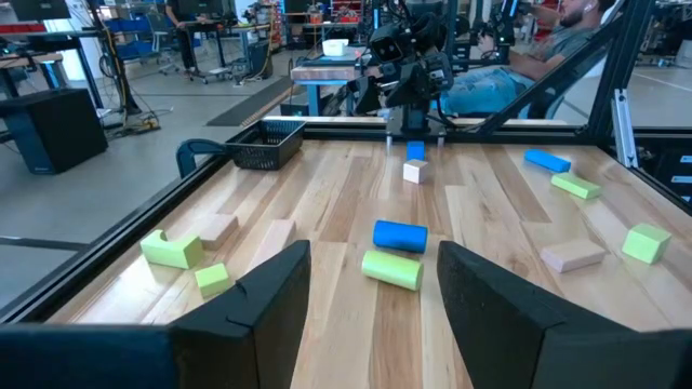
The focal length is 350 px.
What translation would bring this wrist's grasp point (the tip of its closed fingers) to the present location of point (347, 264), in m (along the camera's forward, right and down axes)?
(0.300, -0.011, 0.058)

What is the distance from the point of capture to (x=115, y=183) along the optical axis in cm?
269.9

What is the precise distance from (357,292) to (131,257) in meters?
0.284

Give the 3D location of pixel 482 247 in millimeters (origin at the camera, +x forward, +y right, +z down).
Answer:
(426, 164, 61)

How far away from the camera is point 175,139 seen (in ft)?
11.486

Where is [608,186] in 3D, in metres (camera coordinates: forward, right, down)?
(0.554, 0.415, -0.018)

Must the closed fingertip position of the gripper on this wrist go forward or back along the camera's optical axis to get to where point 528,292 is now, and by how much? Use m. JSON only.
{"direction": "back", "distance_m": 0.037}

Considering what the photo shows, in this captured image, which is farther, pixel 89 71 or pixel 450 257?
pixel 89 71

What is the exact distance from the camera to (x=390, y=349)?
306 millimetres

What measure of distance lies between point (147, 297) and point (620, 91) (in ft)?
2.754

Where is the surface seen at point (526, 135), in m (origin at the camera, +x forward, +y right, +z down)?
(0.724, 0.369, -0.129)

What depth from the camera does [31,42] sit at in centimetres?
320.6

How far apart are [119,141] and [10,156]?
91.5 cm

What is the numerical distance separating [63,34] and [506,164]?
4431mm

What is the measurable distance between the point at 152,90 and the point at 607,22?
217.67 inches

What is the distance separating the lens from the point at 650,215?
18.65 inches

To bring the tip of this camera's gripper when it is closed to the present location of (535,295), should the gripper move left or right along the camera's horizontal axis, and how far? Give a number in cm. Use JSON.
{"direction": "right", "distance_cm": 2.8}

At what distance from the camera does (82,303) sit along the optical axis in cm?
36.3

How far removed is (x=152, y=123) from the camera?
3791 mm

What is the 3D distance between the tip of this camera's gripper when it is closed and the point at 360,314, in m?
0.251

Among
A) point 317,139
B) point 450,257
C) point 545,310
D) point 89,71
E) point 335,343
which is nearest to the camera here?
point 545,310

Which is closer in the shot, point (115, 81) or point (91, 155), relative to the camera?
point (91, 155)

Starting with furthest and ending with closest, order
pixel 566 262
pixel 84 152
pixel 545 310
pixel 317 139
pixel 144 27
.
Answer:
pixel 144 27 > pixel 84 152 > pixel 317 139 > pixel 566 262 > pixel 545 310

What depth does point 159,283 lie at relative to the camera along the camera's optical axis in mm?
388

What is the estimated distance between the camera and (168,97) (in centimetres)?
469.9

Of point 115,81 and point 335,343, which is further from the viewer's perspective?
point 115,81

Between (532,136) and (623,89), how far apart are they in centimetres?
17.2
